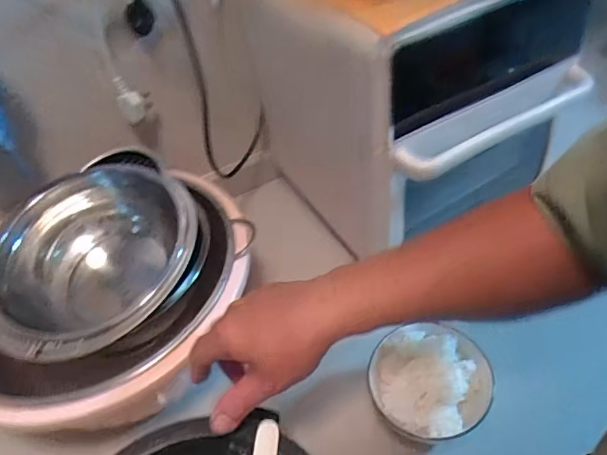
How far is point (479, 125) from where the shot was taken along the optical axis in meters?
0.52

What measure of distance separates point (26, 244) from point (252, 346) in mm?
307

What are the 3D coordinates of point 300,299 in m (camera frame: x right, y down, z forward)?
(-0.001, 0.058, 0.396)

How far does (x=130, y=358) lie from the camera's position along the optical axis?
0.58 metres

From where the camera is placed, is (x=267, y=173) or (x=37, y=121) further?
(x=267, y=173)

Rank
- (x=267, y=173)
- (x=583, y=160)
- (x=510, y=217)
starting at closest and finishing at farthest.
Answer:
(x=583, y=160)
(x=510, y=217)
(x=267, y=173)

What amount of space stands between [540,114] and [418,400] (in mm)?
333

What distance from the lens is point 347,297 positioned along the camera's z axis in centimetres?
38.0

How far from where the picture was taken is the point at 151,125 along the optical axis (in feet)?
2.19

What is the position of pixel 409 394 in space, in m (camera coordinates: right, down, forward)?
(0.107, 0.168, 0.495)

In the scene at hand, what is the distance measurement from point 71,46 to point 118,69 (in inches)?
2.11

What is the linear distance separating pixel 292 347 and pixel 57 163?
0.47 m

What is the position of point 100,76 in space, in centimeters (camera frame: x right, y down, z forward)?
(-24.4, -18.2, 60.8)

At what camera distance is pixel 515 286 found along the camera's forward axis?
369 millimetres

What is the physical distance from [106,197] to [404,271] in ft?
1.27

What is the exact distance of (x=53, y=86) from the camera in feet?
1.98

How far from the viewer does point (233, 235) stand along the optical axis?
589 mm

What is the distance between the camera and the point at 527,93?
0.52 meters

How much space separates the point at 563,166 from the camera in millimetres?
348

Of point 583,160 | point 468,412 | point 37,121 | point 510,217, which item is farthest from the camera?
point 37,121

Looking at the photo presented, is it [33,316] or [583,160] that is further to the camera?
[33,316]

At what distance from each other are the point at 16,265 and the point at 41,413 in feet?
0.53

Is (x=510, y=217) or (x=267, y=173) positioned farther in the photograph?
(x=267, y=173)
